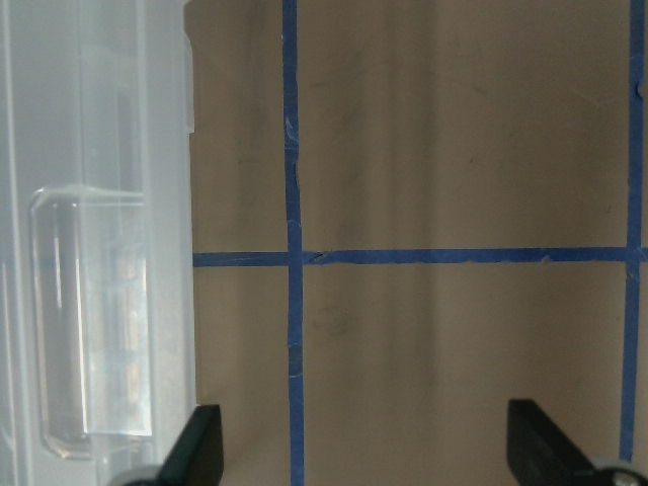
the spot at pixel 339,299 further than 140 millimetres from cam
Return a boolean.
true
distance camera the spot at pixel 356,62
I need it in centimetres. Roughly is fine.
32 centimetres
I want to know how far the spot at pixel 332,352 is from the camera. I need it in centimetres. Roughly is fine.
34 centimetres
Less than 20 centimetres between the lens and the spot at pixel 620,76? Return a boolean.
false
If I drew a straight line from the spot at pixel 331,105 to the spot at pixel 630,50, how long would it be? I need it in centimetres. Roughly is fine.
21 centimetres
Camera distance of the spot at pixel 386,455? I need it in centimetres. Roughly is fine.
34 centimetres
